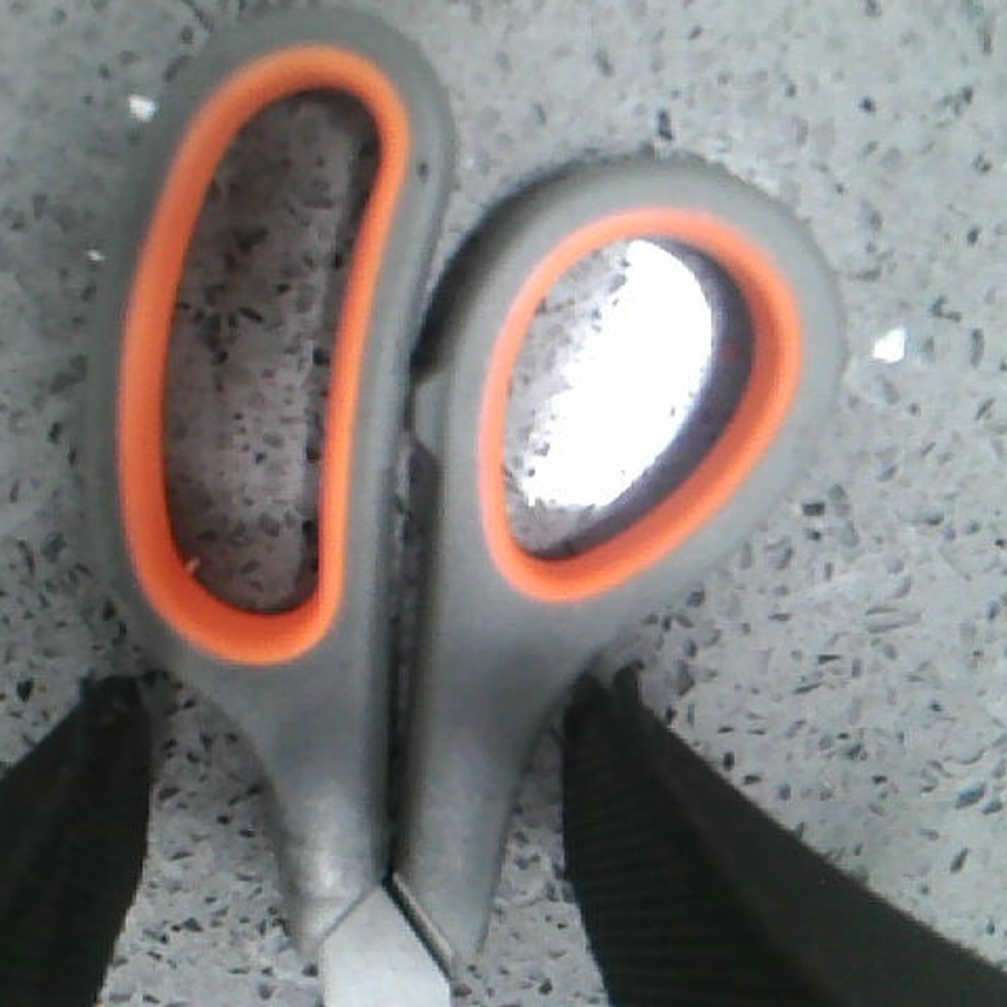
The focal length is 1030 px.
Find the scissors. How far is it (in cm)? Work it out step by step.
Pixel: (387, 892)
Endpoints: (114, 315), (609, 641)
Apparent size = √((609 - 114)² + (641 - 315)²) = 593 px
Physical size ≈ 6.5 cm
Depth = focal length · physical size / apparent size = 1030 · 6.5 / 593 = 11.3 cm
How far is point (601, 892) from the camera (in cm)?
10.5
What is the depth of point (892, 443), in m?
0.119
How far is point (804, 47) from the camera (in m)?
0.112
